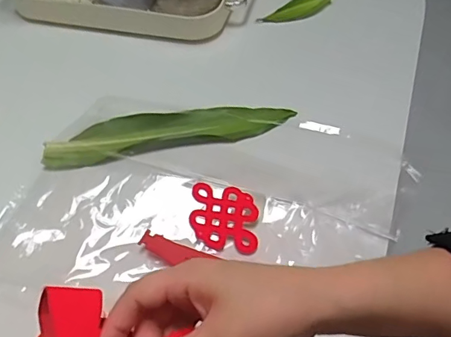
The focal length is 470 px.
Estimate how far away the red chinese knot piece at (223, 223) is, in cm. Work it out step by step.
Endpoints: (238, 188), (238, 252)
Physical size ≈ 6.2 cm
Size in the image = 252 − 188 = 64 px
Depth = focal length × physical size / size in the image = 470 × 6.2 / 64 = 45.5 cm
